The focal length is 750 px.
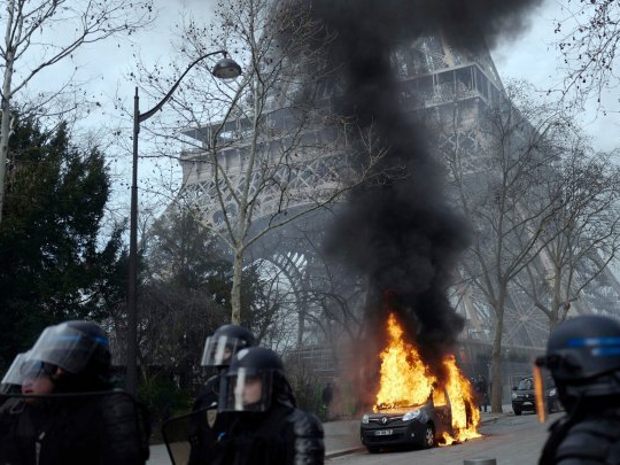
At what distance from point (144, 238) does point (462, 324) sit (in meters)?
12.8

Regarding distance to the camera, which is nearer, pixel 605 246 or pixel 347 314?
pixel 347 314

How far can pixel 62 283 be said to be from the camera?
19.9 m

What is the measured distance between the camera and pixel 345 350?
3176 cm

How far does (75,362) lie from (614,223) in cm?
3325

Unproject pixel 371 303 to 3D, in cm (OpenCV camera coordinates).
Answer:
(171, 198, 2077)

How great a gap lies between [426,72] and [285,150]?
32.8 ft

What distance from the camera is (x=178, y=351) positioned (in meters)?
23.2

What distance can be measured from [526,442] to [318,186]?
9.05m

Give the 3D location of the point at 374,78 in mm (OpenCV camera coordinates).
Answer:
(1707, -4042, 19600)

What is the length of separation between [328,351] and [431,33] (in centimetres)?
2107

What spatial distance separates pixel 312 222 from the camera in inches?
1480

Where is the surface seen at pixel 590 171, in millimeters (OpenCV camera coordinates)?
(11490, -2492, 30157)

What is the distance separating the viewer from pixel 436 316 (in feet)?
65.6

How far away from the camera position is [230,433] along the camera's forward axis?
11.4ft

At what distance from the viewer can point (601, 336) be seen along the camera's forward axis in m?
2.30

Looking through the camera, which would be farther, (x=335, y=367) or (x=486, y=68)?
(x=486, y=68)

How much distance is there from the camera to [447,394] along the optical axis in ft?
55.0

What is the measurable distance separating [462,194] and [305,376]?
919 centimetres

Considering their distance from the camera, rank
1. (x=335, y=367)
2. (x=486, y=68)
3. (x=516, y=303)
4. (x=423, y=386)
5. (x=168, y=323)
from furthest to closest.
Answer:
(x=516, y=303) > (x=486, y=68) > (x=335, y=367) > (x=168, y=323) > (x=423, y=386)

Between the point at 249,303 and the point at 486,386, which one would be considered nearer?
the point at 249,303

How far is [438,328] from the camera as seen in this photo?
19743 millimetres

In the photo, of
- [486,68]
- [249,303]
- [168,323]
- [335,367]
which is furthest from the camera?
[486,68]
